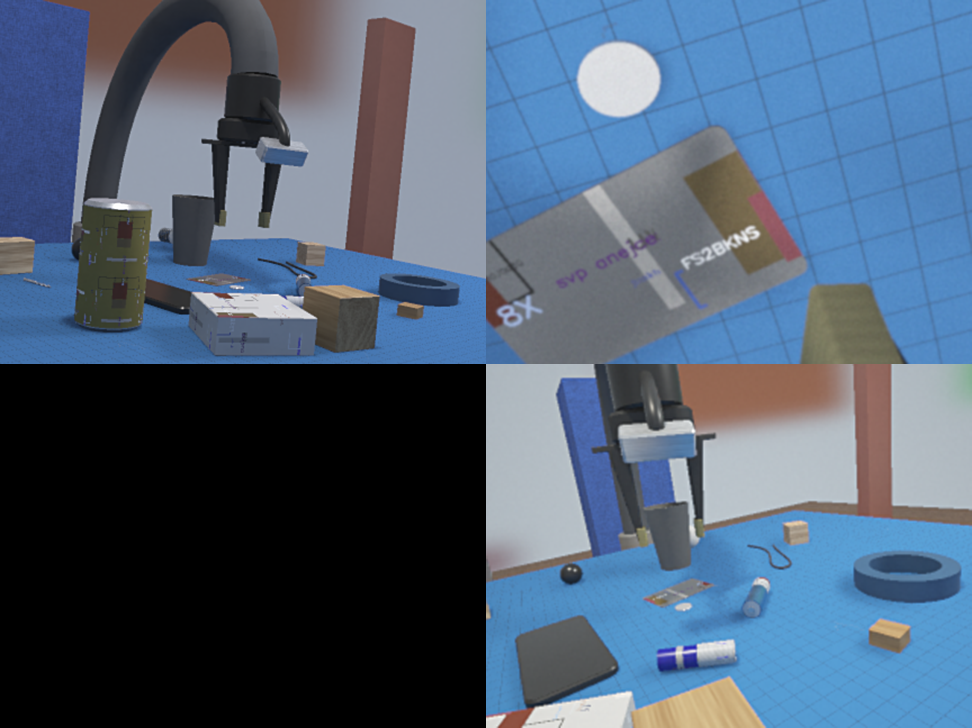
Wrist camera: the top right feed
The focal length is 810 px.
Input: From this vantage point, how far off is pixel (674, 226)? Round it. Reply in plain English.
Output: The distance from the camera to pixel (674, 226) is 21 cm.
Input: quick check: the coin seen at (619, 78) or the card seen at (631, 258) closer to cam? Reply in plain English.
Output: Looking at the coin seen at (619, 78) and the card seen at (631, 258), the camera sits closer to the coin.
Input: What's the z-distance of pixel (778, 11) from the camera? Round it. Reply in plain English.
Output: The depth of pixel (778, 11) is 19 cm.
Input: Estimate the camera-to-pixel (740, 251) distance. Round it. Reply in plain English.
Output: Seen from the camera, pixel (740, 251) lies at a depth of 22 cm.
